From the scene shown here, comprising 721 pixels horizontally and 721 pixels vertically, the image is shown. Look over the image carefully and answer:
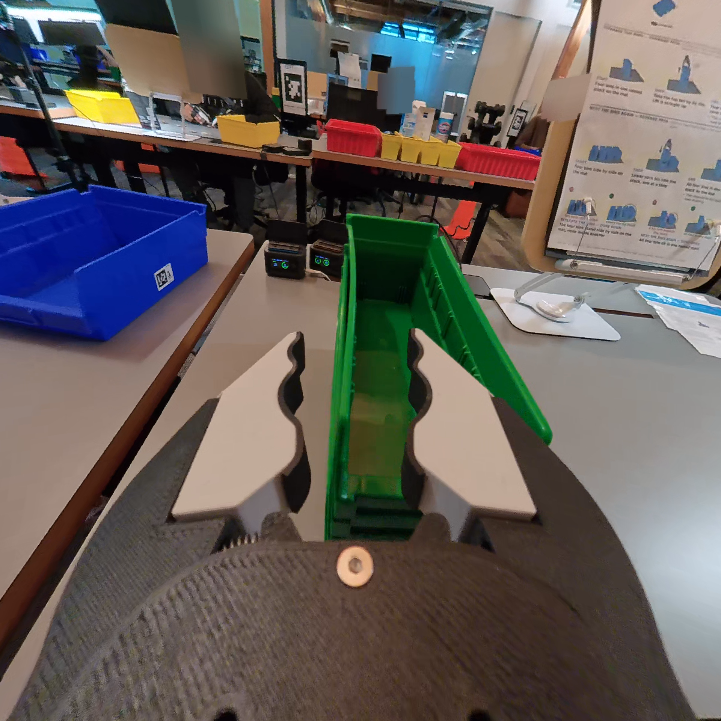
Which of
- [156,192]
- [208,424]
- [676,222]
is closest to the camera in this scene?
[208,424]

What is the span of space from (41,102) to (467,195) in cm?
205.1

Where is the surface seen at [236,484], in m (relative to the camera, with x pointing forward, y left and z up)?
(0.067, 0.027, -0.027)

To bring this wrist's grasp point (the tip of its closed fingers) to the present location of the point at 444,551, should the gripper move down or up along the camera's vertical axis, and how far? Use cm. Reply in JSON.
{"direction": "down", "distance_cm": 4.7}

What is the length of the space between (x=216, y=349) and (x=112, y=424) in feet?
0.485

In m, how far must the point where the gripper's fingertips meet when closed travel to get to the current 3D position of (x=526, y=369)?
0.426

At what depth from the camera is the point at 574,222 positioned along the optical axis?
45.4cm

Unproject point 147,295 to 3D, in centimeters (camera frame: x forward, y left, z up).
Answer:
(44.5, 31.3, 9.6)

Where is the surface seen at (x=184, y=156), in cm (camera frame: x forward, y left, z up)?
(157.5, 91.8, 106.5)

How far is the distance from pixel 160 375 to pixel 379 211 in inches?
140.79

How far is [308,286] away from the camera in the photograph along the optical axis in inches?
23.09

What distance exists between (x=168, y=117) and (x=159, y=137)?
2.219 feet

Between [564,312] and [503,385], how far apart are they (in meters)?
0.566

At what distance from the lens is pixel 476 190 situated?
5.668 feet

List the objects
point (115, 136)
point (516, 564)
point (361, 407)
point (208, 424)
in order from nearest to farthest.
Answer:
point (516, 564)
point (208, 424)
point (361, 407)
point (115, 136)

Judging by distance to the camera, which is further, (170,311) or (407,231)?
(170,311)

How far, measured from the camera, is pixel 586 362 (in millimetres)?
520

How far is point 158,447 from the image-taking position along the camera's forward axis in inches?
12.01

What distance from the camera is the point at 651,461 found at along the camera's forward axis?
0.377 m

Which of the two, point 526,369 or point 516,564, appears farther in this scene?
point 526,369

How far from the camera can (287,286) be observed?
0.575m

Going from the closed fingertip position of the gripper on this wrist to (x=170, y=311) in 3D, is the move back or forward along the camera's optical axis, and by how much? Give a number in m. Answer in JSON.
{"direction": "forward", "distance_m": 0.307}

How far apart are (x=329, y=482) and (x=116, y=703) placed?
0.162 m

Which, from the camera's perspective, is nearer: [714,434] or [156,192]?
[714,434]

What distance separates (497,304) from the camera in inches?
25.11

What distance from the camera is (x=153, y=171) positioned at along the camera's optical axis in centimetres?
301.6

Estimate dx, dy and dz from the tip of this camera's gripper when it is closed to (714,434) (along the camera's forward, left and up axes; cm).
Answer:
(27.5, -50.1, -11.9)
